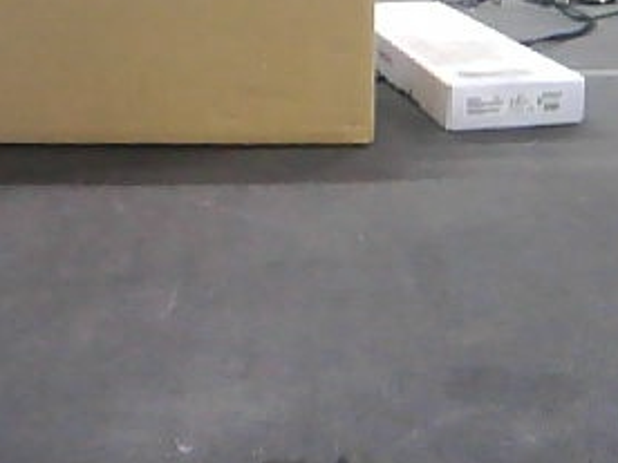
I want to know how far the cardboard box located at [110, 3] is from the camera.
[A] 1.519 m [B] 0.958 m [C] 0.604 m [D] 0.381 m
B

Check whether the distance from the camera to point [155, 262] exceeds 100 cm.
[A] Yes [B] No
B

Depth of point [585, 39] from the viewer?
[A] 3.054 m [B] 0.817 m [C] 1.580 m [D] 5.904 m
C

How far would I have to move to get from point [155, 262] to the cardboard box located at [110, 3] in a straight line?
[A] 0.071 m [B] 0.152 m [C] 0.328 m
C

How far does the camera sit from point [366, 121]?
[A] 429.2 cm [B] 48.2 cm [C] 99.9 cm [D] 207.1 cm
C

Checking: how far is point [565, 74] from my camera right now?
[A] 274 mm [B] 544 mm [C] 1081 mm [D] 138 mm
C

